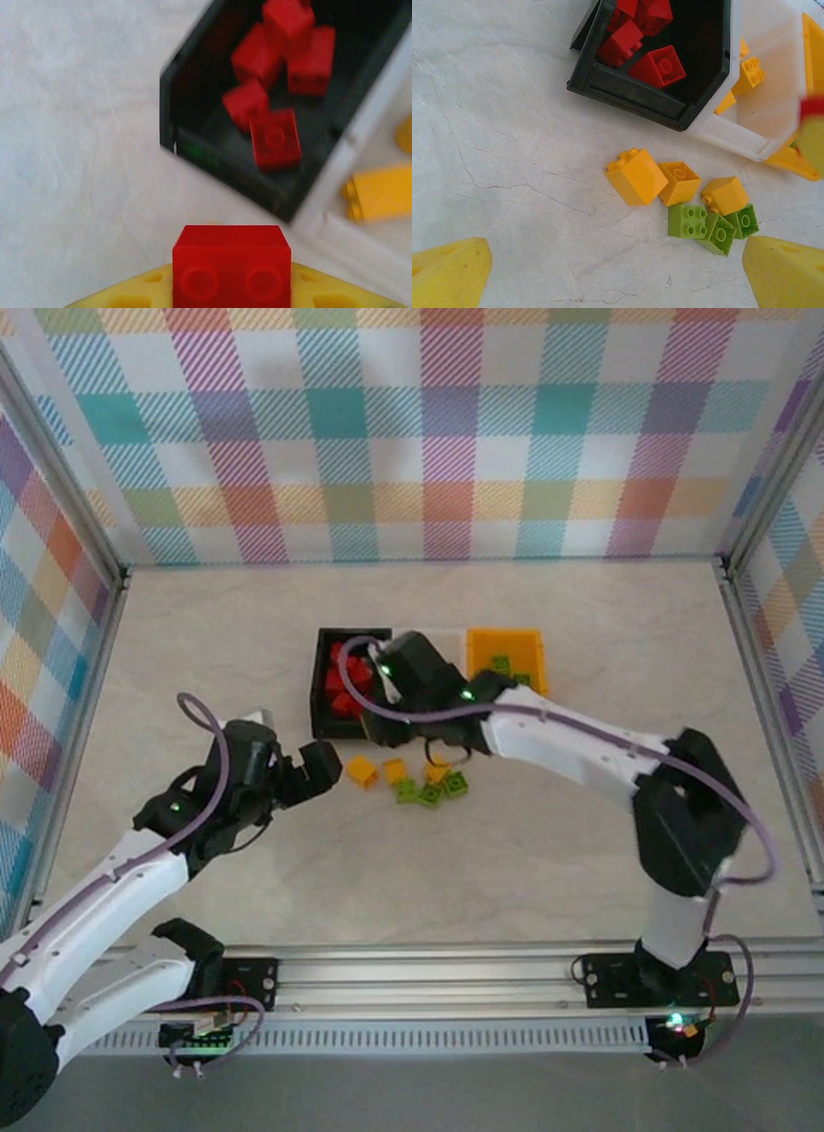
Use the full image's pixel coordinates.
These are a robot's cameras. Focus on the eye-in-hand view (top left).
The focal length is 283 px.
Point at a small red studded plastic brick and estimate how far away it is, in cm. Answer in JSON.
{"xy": [231, 269], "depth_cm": 7.2}
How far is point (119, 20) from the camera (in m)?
0.309
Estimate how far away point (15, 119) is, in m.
0.312
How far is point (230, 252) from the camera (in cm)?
7.1
